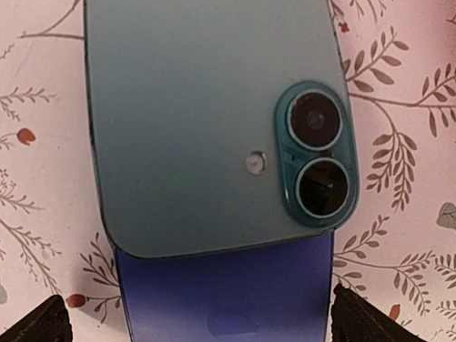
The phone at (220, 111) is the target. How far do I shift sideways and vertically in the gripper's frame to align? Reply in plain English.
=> To line the gripper up with the phone at (220, 111) in its own frame, it should move 5 mm right and 64 mm up.
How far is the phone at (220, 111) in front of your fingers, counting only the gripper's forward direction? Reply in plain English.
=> Measured along the approach axis, the fingertips are short of the phone at (220, 111) by 12 mm.
